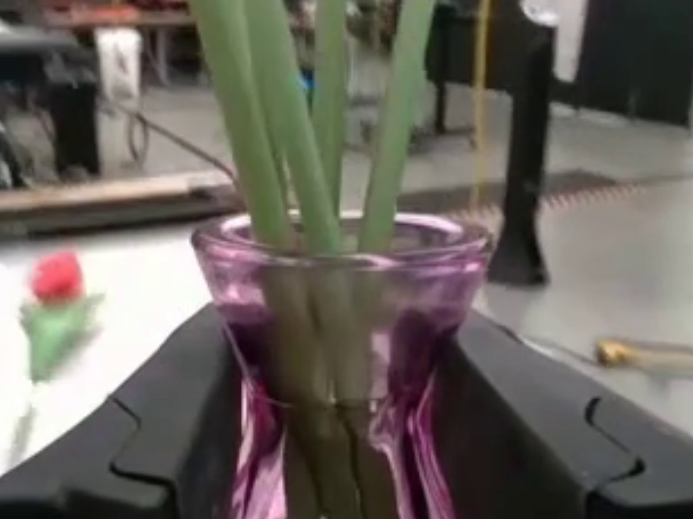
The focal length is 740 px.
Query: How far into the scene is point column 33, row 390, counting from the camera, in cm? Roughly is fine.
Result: Maybe 39 cm.
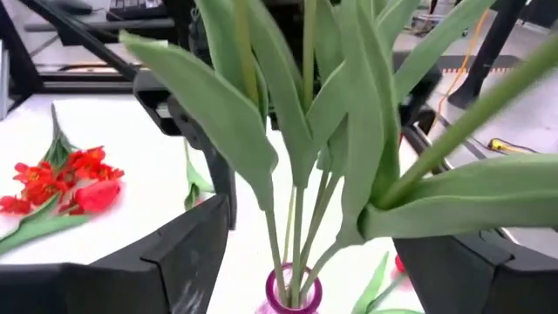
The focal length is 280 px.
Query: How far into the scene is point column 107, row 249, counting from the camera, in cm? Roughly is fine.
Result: Maybe 32 cm.
